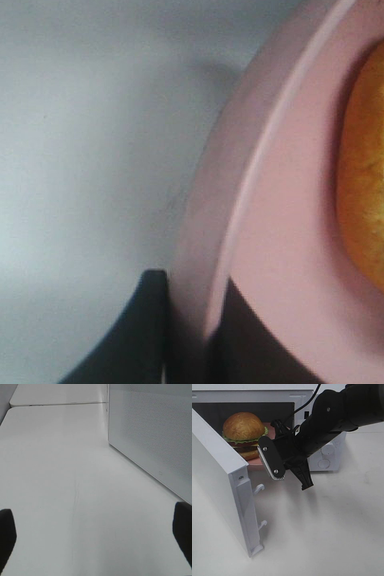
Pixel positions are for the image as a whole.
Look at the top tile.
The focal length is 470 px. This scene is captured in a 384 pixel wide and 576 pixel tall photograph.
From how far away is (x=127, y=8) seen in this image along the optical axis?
0.219m

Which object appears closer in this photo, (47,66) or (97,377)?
(97,377)

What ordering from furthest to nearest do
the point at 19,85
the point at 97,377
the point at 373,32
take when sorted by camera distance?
1. the point at 19,85
2. the point at 373,32
3. the point at 97,377

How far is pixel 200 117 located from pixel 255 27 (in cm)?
6.3

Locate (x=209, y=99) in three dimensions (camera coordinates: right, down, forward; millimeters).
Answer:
(10, -51, 256)

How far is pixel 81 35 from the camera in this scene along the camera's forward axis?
20.8cm

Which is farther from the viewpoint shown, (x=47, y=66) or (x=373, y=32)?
(x=47, y=66)

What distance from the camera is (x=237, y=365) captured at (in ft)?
0.254

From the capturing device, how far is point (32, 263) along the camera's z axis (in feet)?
0.689

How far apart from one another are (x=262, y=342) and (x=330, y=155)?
0.272 feet

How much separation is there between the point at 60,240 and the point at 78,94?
67mm

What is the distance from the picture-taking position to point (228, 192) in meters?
0.093

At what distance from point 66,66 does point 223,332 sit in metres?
0.155

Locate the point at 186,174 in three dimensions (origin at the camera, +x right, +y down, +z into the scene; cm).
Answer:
(-0.3, -1.0, 25.4)

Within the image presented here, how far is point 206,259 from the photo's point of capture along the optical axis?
0.092 metres

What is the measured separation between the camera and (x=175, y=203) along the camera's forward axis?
25.3cm

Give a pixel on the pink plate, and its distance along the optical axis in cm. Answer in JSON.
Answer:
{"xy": [275, 286], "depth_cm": 14.3}

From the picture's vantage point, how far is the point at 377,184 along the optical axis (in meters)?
0.140
